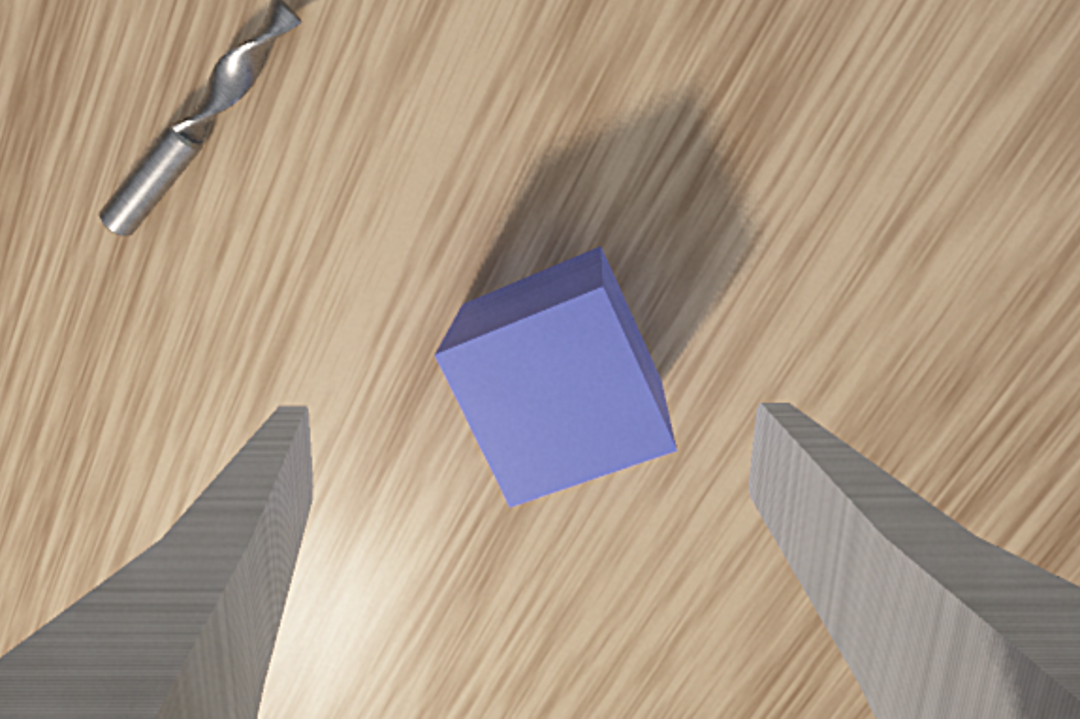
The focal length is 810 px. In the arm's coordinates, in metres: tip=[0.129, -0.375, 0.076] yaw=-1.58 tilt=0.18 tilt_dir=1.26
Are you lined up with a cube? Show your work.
Cube: at (555, 379)
Spot straight below the gripper: (552, 316)
Offset right in the image: about 0.001 m
Offset up in the image: about -0.017 m
Image right, in the arm's axes = (cos(yaw), sin(yaw)) = (cos(-1.58), sin(-1.58)) = (-0.009, -1.000)
Image up, in the arm's axes = (-sin(yaw), cos(yaw)) = (1.000, -0.009)
Move = offset right * image right + offset up * image up = 0.001 * (-0.009, -1.000) + (-0.017) * (1.000, -0.009) = (-0.017, -0.001) m
New position = tip + move = (0.129, -0.375) + (-0.017, -0.001) = (0.112, -0.376) m
Distance to move = sqrt((-0.017)^2 + (-0.001)^2) = 0.017 m
Lined up (within 0.02 m)? 0.017 < 0.02, so yes
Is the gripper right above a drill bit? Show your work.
Drill bit: at (190, 132)
Spot straight below the gripper: (552, 316)
Offset right in the image: about -0.113 m
Offset up in the image: about 0.042 m
Image right, in the arm's axes = (cos(yaw), sin(yaw)) = (cos(-1.58), sin(-1.58)) = (-0.009, -1.000)
Image up, in the arm's axes = (-sin(yaw), cos(yaw)) = (1.000, -0.009)
Move = offset right * image right + offset up * image up = -0.113 * (-0.009, -1.000) + 0.042 * (1.000, -0.009) = (0.043, 0.113) m
New position = tip + move = (0.129, -0.375) + (0.043, 0.113) = (0.172, -0.262) m
Distance to move = sqrt(0.043^2 + 0.113^2) = 0.121 m
Lined up (within 0.02 m)? 0.121 >= 0.02, so no
